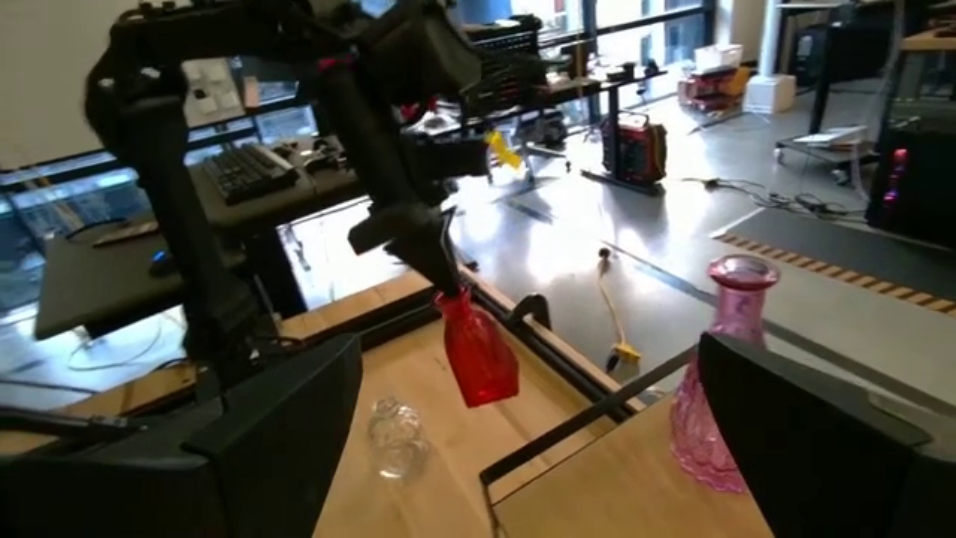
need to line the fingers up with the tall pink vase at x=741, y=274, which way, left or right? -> Right.
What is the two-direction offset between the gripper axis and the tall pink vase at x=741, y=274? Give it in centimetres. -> 12.3 cm right, 3.7 cm down.
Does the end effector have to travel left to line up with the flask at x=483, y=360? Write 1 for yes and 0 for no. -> 1
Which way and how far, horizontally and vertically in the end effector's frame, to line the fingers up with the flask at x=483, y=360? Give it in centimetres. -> 1.5 cm left, 17.3 cm down.
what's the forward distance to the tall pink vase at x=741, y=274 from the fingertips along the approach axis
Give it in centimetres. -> Approximately 14.2 cm.
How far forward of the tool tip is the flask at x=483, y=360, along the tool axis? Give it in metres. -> Approximately 0.278 m.
